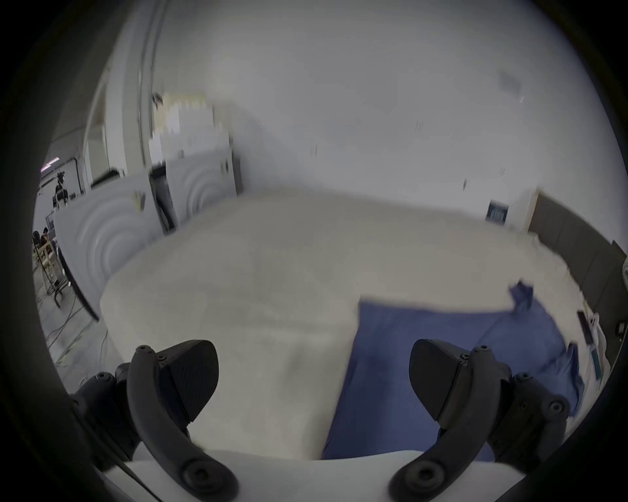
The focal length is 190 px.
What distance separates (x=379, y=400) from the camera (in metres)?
0.21

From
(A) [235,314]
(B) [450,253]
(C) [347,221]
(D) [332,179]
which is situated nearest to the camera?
(A) [235,314]

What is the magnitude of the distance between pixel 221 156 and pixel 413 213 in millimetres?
1242

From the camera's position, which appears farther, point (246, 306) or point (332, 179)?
point (332, 179)

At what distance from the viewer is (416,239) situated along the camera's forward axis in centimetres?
60.6

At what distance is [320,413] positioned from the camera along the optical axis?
20.1 centimetres

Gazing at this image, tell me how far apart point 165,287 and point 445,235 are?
1014 mm

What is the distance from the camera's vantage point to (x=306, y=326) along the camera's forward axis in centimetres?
33.8

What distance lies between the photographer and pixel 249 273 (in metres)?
0.47

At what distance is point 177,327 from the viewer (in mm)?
314

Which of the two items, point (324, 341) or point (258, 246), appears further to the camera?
point (258, 246)

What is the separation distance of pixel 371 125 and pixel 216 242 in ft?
3.36

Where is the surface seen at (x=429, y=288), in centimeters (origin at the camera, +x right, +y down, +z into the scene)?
(28.8, 9.3, 40.2)

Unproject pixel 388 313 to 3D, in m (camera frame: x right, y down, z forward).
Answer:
(0.154, 0.128, 0.352)

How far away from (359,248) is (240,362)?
447 mm

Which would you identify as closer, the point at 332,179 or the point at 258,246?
the point at 258,246

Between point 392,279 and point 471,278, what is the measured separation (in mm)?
266

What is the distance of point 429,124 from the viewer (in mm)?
755

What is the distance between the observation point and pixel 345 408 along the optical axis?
0.680ft

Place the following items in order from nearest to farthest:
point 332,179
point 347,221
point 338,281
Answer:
1. point 338,281
2. point 347,221
3. point 332,179

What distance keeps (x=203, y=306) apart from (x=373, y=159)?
110.9 cm

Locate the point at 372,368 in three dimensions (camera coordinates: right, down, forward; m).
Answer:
(0.096, 0.194, 0.259)

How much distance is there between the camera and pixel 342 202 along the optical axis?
0.95 meters
